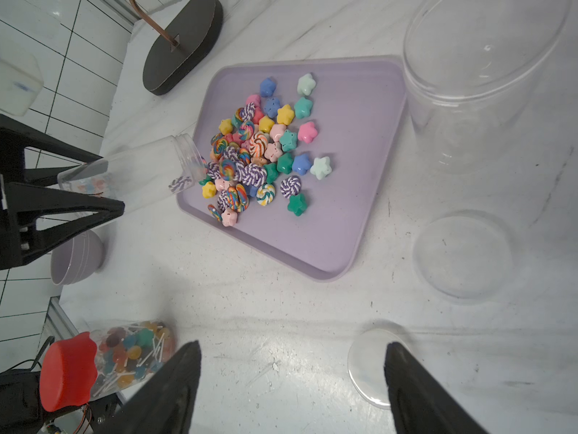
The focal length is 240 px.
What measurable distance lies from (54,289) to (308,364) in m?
0.740

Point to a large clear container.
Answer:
[471, 94]

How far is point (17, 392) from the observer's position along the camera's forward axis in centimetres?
35.9

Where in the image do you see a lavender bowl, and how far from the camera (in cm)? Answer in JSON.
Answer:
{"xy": [74, 255], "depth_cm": 45.7}

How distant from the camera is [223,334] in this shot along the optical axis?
1.039ft

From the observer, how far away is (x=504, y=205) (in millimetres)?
188

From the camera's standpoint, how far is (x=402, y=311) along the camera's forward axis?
0.702 feet

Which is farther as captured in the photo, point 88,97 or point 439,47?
point 88,97

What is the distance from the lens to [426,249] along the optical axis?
0.211 metres

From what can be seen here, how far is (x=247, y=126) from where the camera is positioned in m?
0.319

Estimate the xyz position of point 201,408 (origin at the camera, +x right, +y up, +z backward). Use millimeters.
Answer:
(-113, -231, -316)

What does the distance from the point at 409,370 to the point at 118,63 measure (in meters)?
0.887

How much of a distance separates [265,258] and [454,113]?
0.760 ft

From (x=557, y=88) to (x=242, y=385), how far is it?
39.4cm

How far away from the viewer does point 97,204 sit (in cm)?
20.8

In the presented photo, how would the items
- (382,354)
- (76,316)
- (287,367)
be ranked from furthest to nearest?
(76,316) > (287,367) > (382,354)

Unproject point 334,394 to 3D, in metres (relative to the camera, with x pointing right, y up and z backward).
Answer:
(0.044, -0.159, -0.232)

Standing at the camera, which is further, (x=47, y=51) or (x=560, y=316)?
(x=47, y=51)

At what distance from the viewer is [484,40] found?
0.384 feet
